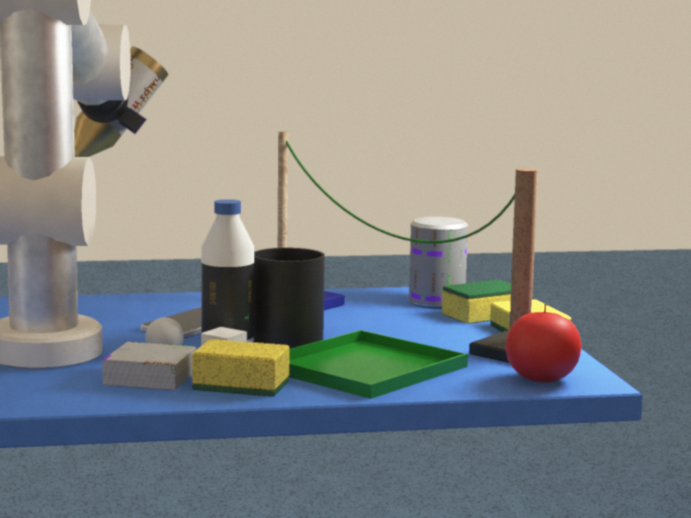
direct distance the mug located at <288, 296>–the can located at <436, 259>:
28 centimeters
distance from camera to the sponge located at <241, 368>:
147 centimeters
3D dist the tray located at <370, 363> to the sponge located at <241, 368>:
18 centimeters
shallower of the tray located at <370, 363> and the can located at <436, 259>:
The tray
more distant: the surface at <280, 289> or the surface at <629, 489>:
The surface at <629, 489>
